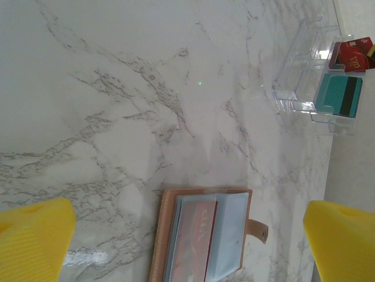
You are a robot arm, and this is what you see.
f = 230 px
Input: How far off is the teal card seen at x=335, y=94 from the hand's fingertips, in mm? Digits only.
Output: 331
Input: The card holder seen at x=161, y=235 is on the left or the right of the end effector?
Output: left
Input: Please tell me if, in the camera image, the end effector must shift up or down to be aimed at the reddish card seen at x=196, y=238.
Output: down
Input: how far sideways is the reddish card seen at x=196, y=238 from the tool tip
I need it in mm. Digits only. Use signs: + is right.
Output: 7
Input: How much more must the gripper move forward for its fingers to be level with the reddish card seen at x=196, y=238, in mm? Digits only.
Output: 74
